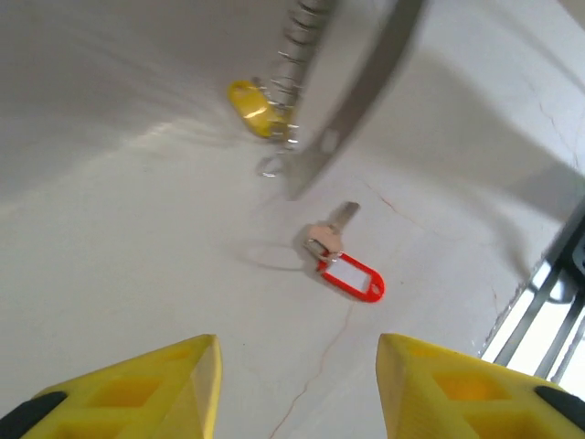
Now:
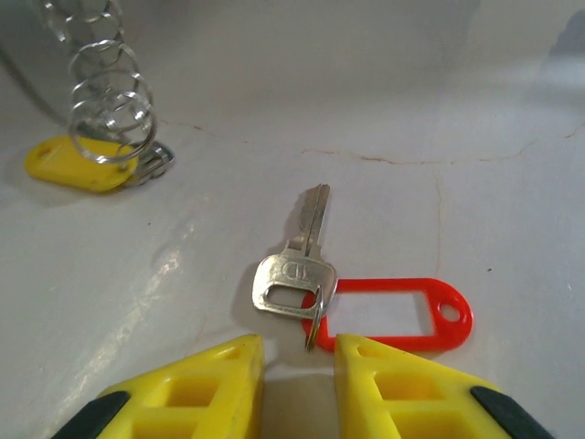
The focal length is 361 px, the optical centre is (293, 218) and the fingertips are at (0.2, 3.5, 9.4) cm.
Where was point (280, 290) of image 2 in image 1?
[316, 242]
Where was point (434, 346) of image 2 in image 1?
[362, 298]
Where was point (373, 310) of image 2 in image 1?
[348, 272]
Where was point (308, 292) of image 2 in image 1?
[327, 250]
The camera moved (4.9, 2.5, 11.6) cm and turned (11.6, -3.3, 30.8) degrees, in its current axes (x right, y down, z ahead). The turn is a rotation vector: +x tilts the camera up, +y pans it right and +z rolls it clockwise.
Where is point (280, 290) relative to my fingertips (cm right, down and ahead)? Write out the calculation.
Match in image 1: (316, 242)
Lens distortion: small
Without the rotation = (316, 242) rotated by (-11.6, 3.3, -30.8) degrees = (366, 293)
Shift in x = 366 - 280 = 86 px
Pixels from centre = 366 - 293 = 73 px
Depth = (focal length * move right - pixels from centre * move ahead) / shift = (361 * 4.9 - 73 * 11.6) / 86 = (1768.9 - 846.8) / 86 = 922.1 / 86 = 10.7 cm
Right of the camera = (x - centre x) * depth / focal length = (280 - 293) * 10.7 / 361 = -0.4 cm
Down from the camera = (y - centre y) * depth / focal length = (290 - 218) * 10.7 / 361 = 2.1 cm
From the fingertips = (right, down, depth) - fingertips = (-0.4, 2.1, 10.7) - (0.2, 3.5, 9.4) = (-0.6, -1.4, 1.3) cm
Between the fingers? no
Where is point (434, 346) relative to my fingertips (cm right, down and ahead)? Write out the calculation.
Match in image 1: (362, 298)
Lens distortion: small
Without the rotation = (362, 298) rotated by (-11.6, 3.3, -30.8) degrees = (441, 320)
Shift in y = 320 - 346 = -26 px
Pixels from centre = 320 - 218 = 102 px
Depth = (focal length * move down - pixels from centre * move ahead) / shift = (361 * 2.5 - 102 * 11.6) / (-26) = (902.5 - 1183.2) / (-26) = -280.7 / (-26) = 10.8 cm
Right of the camera = (x - centre x) * depth / focal length = (434 - 293) * 10.8 / 361 = 4.2 cm
Down from the camera = (y - centre y) * depth / focal length = (346 - 218) * 10.8 / 361 = 3.8 cm
From the fingertips = (right, down, depth) - fingertips = (4.2, 3.8, 10.8) - (0.2, 3.5, 9.4) = (4.0, 0.3, 1.4) cm
Between the fingers? maybe
